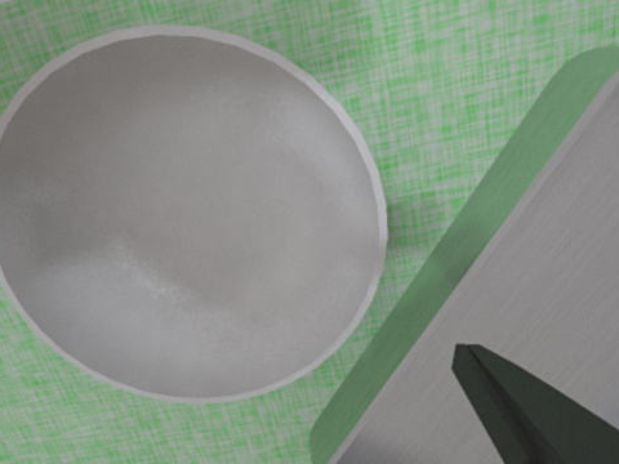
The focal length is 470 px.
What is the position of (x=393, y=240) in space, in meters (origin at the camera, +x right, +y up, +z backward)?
(0.039, -0.004, -0.221)

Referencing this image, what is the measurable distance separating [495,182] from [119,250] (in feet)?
0.547

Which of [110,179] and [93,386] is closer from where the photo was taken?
[110,179]

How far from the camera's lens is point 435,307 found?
7.89 inches

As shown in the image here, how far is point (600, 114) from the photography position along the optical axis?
0.201 meters

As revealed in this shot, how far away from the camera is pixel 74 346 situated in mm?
192

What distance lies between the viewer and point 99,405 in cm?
24.9

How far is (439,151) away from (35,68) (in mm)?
171

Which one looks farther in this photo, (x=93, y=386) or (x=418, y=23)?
(x=93, y=386)

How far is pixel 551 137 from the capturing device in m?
0.180

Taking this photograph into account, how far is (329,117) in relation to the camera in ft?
0.547

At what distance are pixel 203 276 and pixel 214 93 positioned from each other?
85 mm

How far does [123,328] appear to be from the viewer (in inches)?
8.20

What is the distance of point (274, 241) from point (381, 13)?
0.339 ft

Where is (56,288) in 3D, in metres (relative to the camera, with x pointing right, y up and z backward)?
(-0.109, -0.024, -0.193)

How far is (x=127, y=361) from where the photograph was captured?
20.3cm
